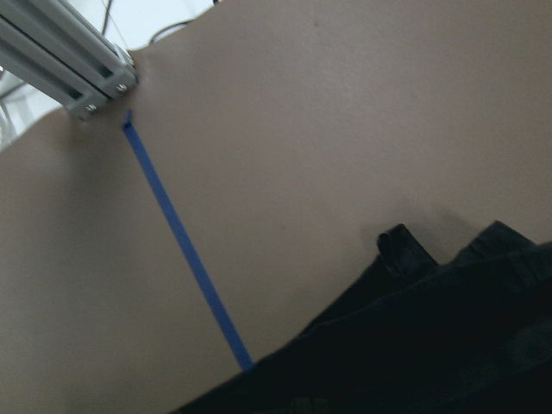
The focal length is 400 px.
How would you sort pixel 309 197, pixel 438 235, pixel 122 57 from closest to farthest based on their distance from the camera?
pixel 438 235
pixel 309 197
pixel 122 57

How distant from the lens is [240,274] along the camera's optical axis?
0.947ft

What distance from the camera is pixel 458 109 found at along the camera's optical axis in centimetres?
28.1

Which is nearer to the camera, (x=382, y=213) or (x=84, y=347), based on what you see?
(x=382, y=213)

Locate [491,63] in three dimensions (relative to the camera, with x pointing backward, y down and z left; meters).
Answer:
(-0.283, -0.101, -0.152)

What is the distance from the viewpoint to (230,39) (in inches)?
13.00

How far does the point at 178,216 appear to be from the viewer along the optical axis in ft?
1.011

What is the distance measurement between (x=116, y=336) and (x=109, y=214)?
0.312ft

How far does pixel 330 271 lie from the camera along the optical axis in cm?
27.4

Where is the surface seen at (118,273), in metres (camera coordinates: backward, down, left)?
(-0.309, 0.053, 0.123)

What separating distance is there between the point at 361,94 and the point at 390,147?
47mm

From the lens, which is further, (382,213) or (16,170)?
(16,170)

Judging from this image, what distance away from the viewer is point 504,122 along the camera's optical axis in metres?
0.273

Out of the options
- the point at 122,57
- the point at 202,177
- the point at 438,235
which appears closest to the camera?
the point at 438,235

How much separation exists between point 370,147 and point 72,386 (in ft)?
0.931

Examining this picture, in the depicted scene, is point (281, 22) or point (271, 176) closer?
point (271, 176)

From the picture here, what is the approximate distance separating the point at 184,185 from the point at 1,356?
200mm

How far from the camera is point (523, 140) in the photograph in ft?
0.880

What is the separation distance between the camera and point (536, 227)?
0.838 ft

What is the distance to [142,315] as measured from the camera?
29.8 cm

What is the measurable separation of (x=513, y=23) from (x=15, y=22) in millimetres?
351

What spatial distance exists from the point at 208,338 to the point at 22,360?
155 millimetres

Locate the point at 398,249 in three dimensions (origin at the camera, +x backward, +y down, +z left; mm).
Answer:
(-265, 29, -80)
